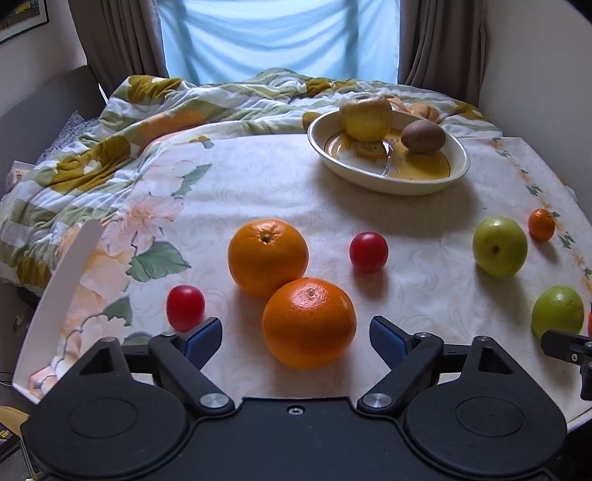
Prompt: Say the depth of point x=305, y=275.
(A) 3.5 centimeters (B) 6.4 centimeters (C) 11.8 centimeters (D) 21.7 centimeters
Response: (D) 21.7 centimeters

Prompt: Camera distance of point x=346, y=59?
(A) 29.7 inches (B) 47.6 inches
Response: (B) 47.6 inches

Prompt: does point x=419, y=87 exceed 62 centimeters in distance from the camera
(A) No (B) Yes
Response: (B) Yes

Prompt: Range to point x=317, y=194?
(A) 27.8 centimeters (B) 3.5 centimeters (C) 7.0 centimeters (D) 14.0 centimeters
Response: (A) 27.8 centimeters

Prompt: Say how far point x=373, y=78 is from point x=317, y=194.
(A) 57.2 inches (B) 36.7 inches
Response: (A) 57.2 inches

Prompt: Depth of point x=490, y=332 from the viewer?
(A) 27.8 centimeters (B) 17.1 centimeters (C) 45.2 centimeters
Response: (B) 17.1 centimeters

